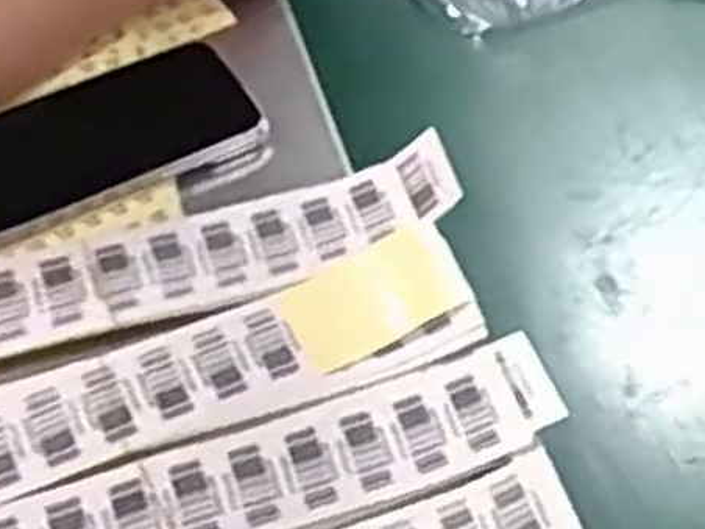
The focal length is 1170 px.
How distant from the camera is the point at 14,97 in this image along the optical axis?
2.150 feet

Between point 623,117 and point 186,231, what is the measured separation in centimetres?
26.6

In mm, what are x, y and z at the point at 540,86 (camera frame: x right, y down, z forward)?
(114, -108, 705)

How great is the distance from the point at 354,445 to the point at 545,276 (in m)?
0.15

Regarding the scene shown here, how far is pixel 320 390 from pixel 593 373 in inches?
5.43

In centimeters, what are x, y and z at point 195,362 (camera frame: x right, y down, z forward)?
(-7.0, 4.5, 55.5)

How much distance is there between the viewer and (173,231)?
1.954 ft

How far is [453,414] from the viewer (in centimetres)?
53.4

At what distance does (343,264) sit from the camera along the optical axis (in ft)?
1.91

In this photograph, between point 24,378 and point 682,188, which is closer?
point 24,378

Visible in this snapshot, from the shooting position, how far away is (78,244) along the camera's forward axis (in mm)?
596

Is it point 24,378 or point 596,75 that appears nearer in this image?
point 24,378

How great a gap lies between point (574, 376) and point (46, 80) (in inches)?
12.66

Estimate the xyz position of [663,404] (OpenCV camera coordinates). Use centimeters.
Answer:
(15.6, 7.1, 57.5)

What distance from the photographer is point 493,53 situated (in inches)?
28.61

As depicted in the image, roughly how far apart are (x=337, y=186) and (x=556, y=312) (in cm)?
13.0

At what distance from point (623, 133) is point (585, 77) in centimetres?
5.0

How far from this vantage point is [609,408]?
0.57 metres

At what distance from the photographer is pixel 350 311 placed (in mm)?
566

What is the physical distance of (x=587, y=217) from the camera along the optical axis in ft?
2.11
